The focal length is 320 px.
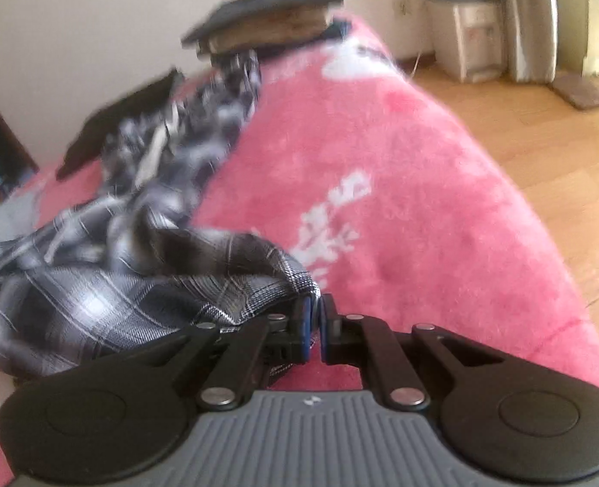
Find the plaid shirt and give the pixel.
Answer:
[104,301]

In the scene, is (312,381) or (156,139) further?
(156,139)

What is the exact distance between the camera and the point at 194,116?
0.399 metres

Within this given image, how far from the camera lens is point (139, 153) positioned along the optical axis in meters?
0.410

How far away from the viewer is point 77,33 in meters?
1.040

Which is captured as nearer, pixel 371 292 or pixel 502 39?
pixel 371 292

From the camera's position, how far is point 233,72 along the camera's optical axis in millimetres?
424

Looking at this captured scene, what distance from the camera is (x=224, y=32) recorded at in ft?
1.496

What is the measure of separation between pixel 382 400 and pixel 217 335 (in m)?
0.052

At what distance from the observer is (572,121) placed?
2.732 ft

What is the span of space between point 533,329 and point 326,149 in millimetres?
221

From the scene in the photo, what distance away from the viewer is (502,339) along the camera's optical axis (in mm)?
136

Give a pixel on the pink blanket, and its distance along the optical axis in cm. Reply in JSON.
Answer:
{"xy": [414, 219], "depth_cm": 20.2}

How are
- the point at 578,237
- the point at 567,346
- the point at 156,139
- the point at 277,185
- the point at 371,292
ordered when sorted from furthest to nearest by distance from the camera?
1. the point at 578,237
2. the point at 156,139
3. the point at 277,185
4. the point at 371,292
5. the point at 567,346

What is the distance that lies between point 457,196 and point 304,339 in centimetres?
16.1

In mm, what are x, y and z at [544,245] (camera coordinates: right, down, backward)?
(150, 2, -156)

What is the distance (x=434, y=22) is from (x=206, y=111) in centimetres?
133.4

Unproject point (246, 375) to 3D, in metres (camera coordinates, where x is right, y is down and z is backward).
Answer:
(-0.012, 0.029, -0.066)

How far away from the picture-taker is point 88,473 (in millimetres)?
33
